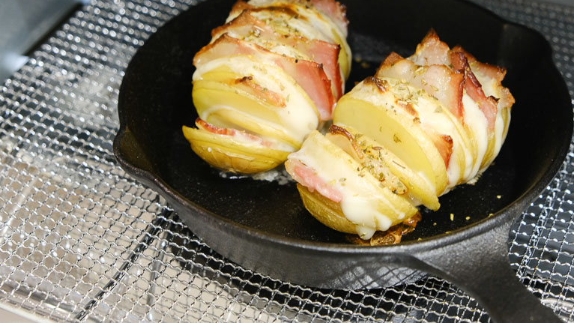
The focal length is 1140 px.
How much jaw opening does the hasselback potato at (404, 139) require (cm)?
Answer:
Roughly 5.6 centimetres.
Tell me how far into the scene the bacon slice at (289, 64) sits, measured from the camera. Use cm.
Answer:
About 48.9 centimetres.
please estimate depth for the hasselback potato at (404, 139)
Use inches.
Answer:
Roughly 18.0 inches from the viewpoint.
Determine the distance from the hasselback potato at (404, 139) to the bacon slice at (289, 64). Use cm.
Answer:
Approximately 6.4 centimetres.
